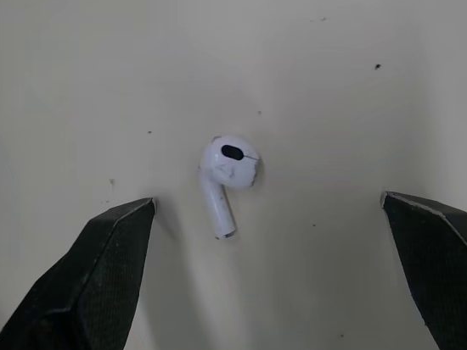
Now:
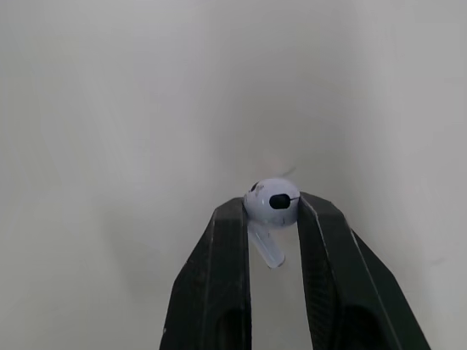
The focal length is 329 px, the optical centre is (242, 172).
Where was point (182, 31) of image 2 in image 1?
out of view
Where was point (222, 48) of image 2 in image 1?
out of view
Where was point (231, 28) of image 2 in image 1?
out of view
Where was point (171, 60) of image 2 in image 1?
out of view
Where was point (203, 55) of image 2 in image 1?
out of view
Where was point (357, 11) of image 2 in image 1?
out of view
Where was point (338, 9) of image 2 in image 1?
out of view
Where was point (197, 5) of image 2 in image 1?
out of view
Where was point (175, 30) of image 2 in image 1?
out of view
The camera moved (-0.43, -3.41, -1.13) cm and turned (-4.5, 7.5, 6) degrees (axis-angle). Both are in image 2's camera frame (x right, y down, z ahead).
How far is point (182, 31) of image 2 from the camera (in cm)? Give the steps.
Match in image 1: out of view, so can't triangulate
Depth ≈ 9.6 cm
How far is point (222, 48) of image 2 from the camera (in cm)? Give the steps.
Match in image 1: out of view, so can't triangulate
Depth ≈ 9.8 cm
